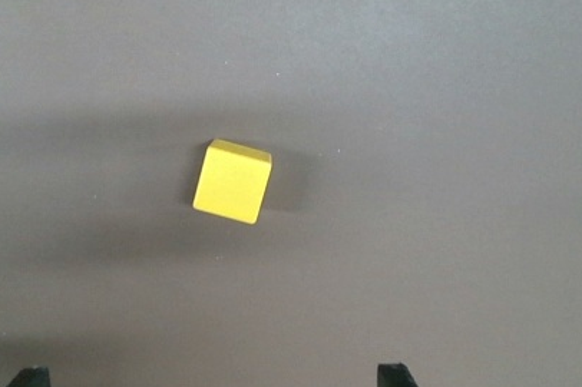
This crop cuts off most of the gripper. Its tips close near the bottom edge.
(1) To point the jaws dead-on at the block, how much should they move horizontally and vertically in the gripper frame? (Unit: m)
Solution: right by 0.002, then up by 0.032
(2) Teleop check — nudging the hand 0.1 m forward, would it still be short of the block? Write 1 for yes and 0 for no.
Solution: 1
